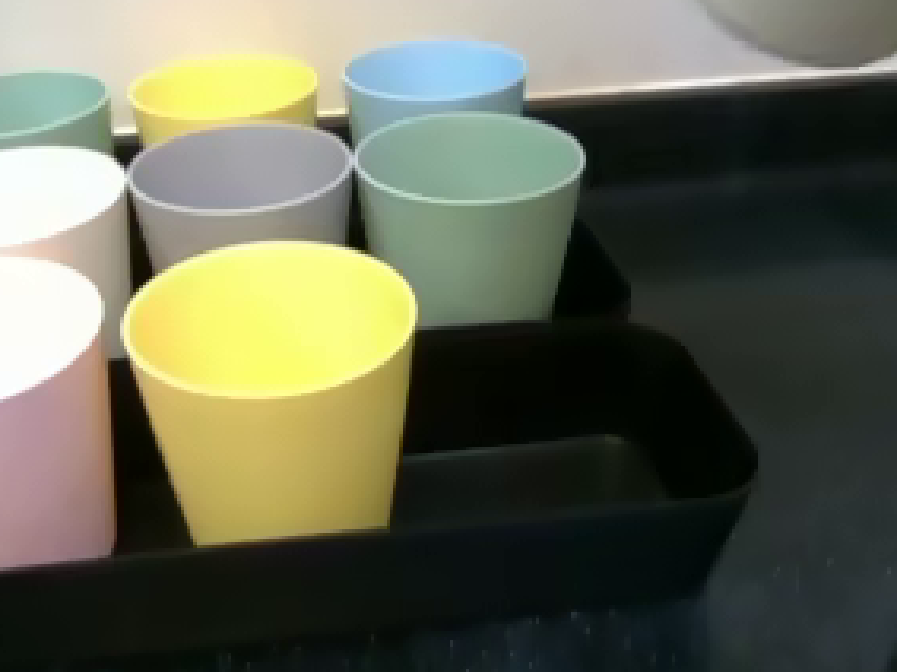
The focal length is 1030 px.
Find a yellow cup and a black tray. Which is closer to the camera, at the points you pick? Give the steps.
Yellow cup: at (271, 324), depth: about 29.5 cm
Black tray: at (581, 458), depth: about 33.6 cm
Compare the depths: 29.5 < 33.6
Closer to the camera: yellow cup
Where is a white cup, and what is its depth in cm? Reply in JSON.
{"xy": [23, 201], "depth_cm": 35.7}
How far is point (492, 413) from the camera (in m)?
0.336
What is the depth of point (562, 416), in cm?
33.8
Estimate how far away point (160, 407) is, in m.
0.246
